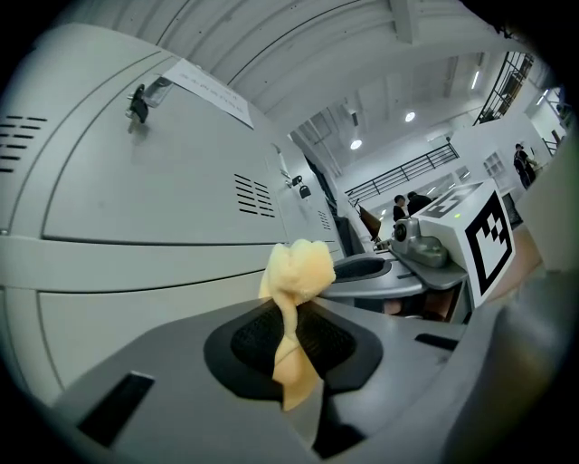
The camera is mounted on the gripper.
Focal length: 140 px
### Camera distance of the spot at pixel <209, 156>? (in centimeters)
14.6 cm

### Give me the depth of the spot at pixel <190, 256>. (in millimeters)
95 mm

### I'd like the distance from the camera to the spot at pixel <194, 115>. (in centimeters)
13.9 cm

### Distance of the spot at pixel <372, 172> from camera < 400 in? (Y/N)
Y

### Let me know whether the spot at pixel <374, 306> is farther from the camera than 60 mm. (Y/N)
Y

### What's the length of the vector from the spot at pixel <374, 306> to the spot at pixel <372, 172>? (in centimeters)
609.2 cm

